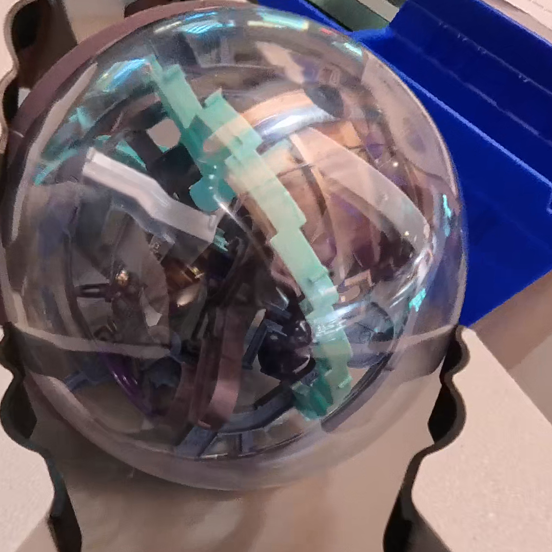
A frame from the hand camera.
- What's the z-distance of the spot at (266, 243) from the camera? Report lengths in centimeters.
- 9.9 cm
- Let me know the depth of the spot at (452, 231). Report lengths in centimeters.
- 12.1 cm
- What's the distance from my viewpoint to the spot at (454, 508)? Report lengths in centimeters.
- 6.6 cm
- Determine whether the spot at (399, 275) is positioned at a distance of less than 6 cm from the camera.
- no
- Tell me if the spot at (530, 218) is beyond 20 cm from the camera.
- yes
